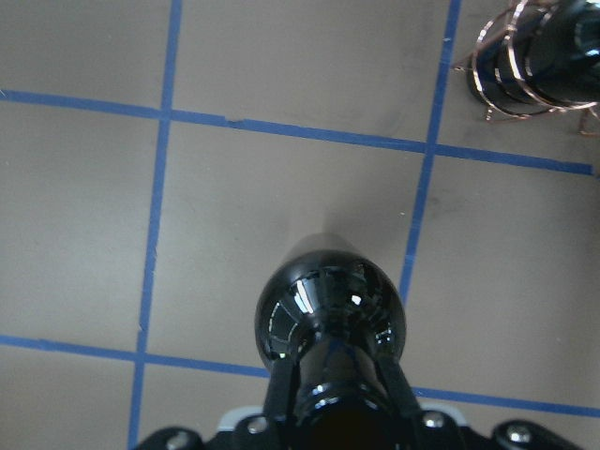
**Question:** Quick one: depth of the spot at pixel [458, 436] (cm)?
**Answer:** I'd estimate 10.6 centimetres.

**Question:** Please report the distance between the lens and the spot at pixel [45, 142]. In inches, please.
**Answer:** Around 15.7 inches.

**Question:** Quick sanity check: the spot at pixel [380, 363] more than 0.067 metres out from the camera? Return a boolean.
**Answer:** true

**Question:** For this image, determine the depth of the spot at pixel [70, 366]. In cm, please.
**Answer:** 43.3 centimetres or so.

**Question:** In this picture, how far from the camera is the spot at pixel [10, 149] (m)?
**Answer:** 0.401 metres, roughly.

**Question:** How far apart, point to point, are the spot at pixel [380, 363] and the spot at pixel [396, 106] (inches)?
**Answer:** 11.6 inches

